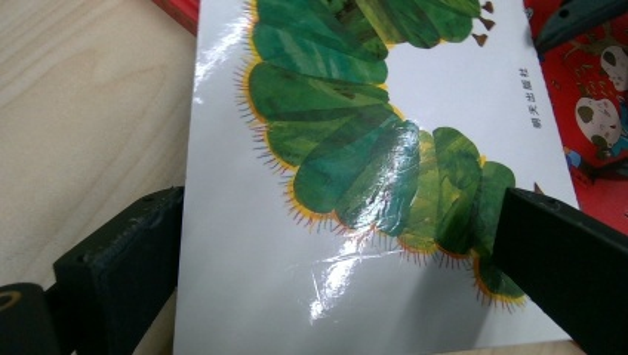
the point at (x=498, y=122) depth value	10 cm
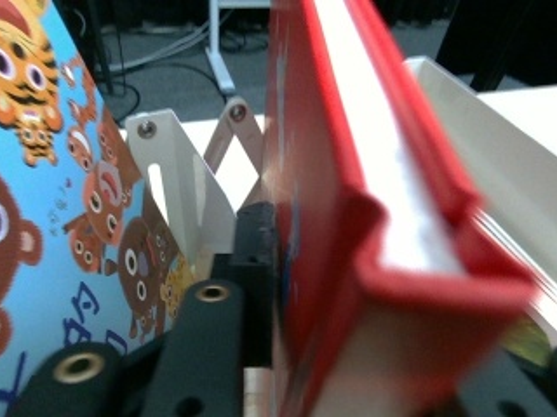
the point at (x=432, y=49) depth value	234 cm
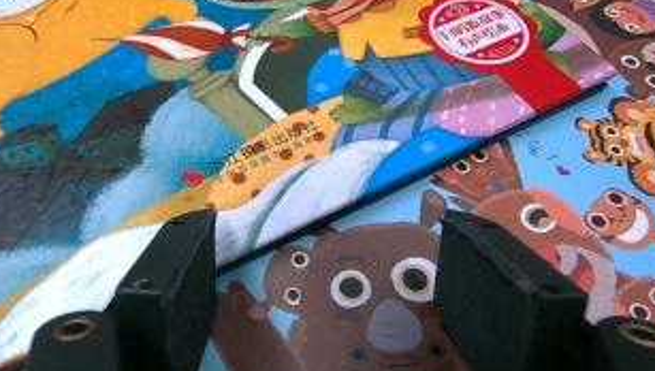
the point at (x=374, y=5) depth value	16 cm
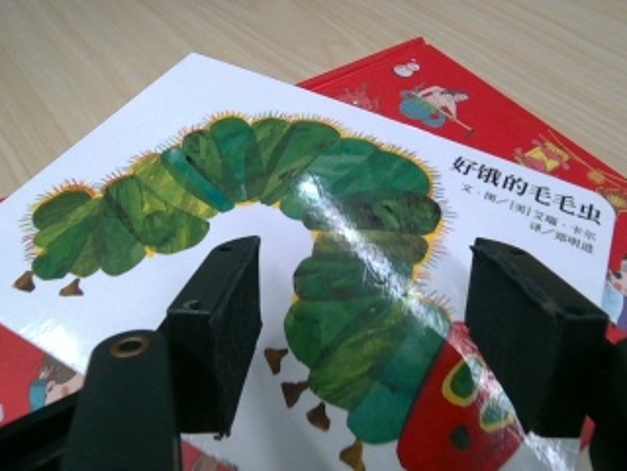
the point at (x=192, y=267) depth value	12 cm
